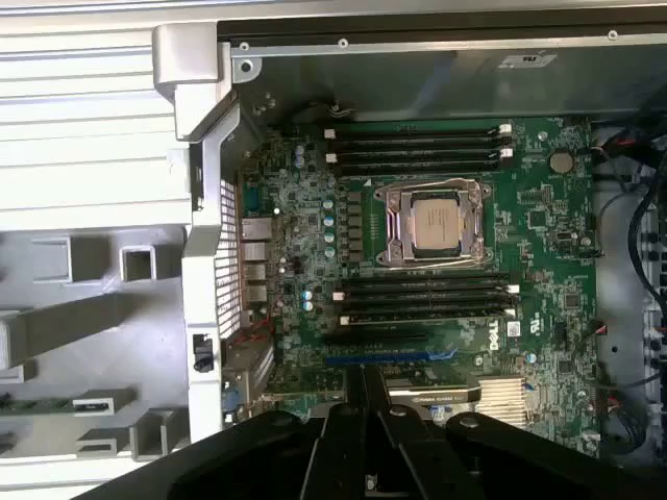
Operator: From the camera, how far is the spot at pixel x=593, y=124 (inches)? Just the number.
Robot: 14.1
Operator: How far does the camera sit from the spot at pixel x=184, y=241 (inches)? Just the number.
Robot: 14.9
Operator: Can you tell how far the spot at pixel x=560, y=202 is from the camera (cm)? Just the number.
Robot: 35.4
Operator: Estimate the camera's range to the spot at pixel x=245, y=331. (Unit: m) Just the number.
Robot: 0.324
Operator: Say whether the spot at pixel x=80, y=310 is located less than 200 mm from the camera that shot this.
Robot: no
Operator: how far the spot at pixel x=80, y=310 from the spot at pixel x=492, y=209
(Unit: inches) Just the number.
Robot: 13.6
